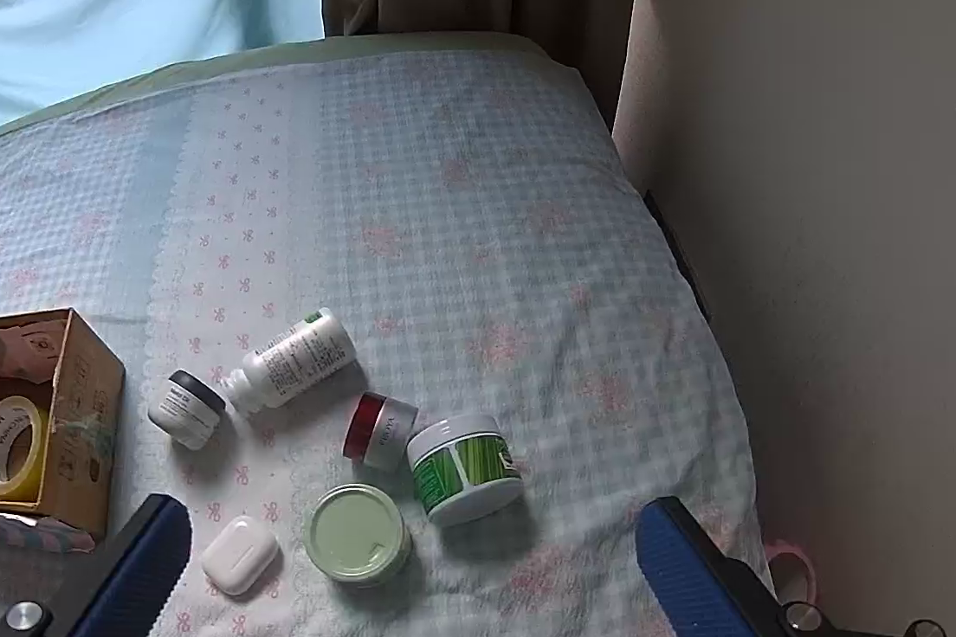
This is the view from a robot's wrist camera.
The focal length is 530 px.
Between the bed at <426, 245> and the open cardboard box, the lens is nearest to the open cardboard box.
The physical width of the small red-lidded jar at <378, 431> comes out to four centimetres.
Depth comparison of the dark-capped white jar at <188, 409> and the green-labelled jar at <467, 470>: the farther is the dark-capped white jar.
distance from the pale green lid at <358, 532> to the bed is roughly twenty-seven centimetres
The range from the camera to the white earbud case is thirty-five centimetres.
